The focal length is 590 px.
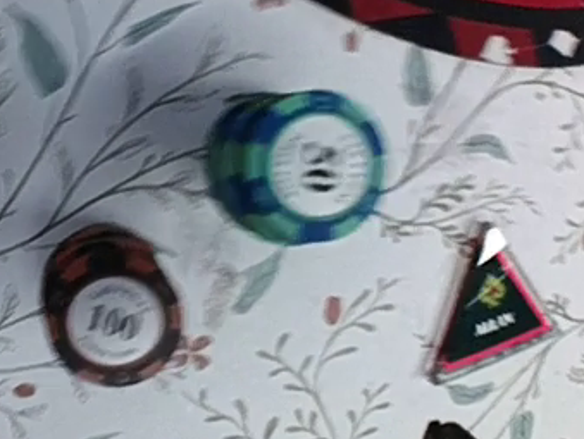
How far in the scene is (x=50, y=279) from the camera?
15.6 centimetres

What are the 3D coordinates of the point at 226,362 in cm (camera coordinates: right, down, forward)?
(-2.3, 5.2, 21.0)

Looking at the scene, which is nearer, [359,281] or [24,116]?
[24,116]

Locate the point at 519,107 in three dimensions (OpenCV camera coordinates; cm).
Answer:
(9.9, -4.6, 23.9)

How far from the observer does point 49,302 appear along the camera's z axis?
5.98 inches

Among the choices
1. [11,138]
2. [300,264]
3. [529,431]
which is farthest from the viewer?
[529,431]

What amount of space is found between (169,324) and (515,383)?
17.0 cm

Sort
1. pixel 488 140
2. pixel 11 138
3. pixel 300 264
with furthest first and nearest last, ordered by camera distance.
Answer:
pixel 488 140
pixel 300 264
pixel 11 138

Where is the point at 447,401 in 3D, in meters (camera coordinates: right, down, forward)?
(0.068, 0.078, 0.240)

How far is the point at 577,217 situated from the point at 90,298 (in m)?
0.215

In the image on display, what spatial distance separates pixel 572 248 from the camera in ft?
0.836

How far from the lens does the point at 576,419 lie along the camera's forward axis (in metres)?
0.268

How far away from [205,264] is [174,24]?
0.277ft

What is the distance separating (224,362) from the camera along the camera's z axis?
0.209 m

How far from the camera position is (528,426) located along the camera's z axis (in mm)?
257

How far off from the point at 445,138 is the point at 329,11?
68 millimetres

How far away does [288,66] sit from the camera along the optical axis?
0.677ft

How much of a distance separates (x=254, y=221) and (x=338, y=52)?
0.298 feet

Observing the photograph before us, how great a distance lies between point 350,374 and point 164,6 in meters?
0.154

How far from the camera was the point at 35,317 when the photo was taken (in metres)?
0.188

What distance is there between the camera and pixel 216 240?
204 millimetres

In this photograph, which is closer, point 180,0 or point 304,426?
point 180,0

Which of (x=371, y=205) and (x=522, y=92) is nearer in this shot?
(x=371, y=205)
